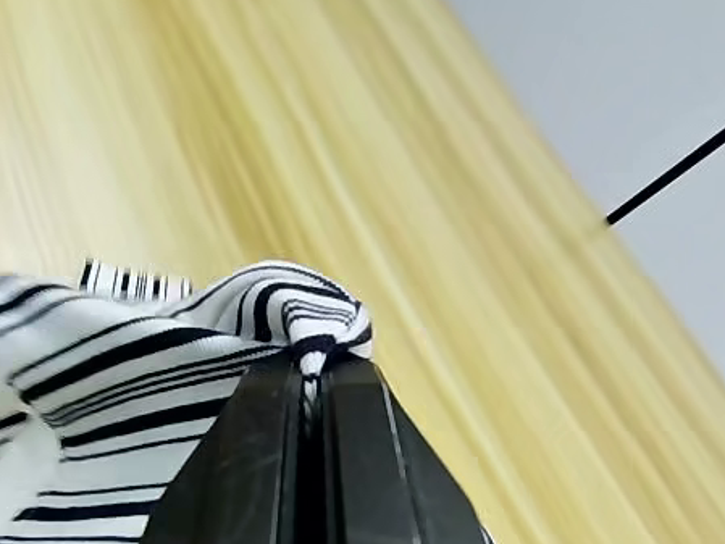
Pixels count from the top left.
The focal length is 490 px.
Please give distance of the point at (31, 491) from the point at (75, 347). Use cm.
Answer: 4.8 centimeters.
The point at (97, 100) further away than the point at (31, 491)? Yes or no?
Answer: Yes.
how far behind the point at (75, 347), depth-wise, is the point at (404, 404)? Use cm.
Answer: 23.2 centimeters.
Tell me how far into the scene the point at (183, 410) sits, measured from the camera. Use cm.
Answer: 10.4 centimeters.
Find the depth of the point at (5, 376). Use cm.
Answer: 11.7 centimeters.
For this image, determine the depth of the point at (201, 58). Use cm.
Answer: 45.3 centimeters.
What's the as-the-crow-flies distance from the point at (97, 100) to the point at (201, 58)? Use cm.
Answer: 13.1 centimeters.
